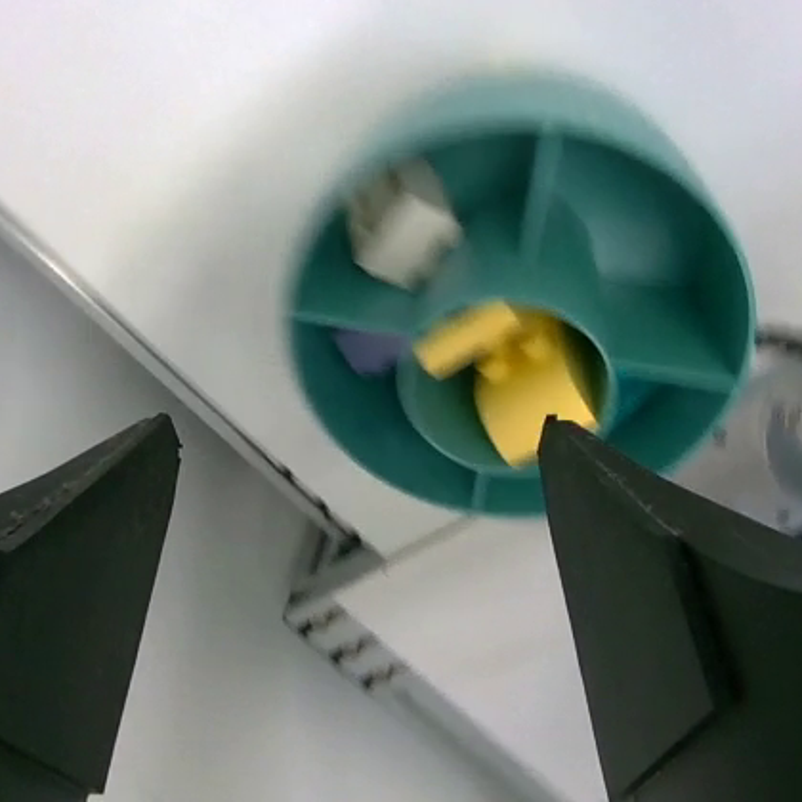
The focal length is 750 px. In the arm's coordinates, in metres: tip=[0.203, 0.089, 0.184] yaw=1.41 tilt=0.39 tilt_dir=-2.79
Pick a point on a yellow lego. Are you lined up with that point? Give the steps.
Yellow lego: pixel (537, 377)
Going straight down, the gripper lands at: (439, 223)
Error right in the image ≈ 0.036 m
Error up in the image ≈ -0.034 m
Image right, in the arm's axes = (cos(yaw), sin(yaw)) = (cos(1.41), sin(1.41)) = (0.160, 0.987)
Image up, in the arm's axes = (-sin(yaw), cos(yaw)) = (-0.987, 0.160)
Move = error right * image right + error up * image up = 0.036 * (0.160, 0.987) + (-0.034) * (-0.987, 0.160) = (0.039, 0.030) m
New position = tip + move = (0.203, 0.089) + (0.039, 0.030) = (0.242, 0.119) m
Length of the move = sqrt(0.039^2 + 0.030^2) = 0.049 m
Lined up (within 0.02 m)? 0.049 >= 0.02, so no
